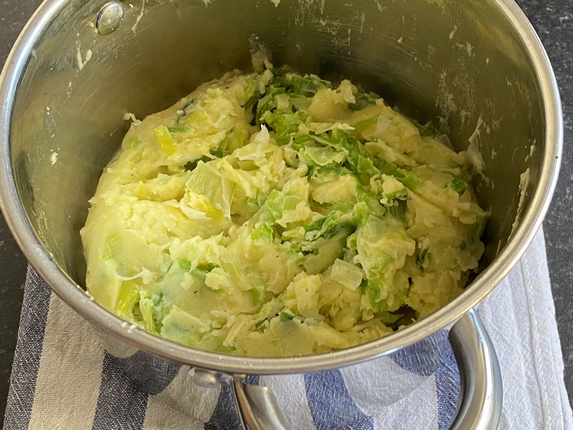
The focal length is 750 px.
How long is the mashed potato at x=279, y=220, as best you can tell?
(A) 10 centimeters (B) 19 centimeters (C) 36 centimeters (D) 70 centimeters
(B)

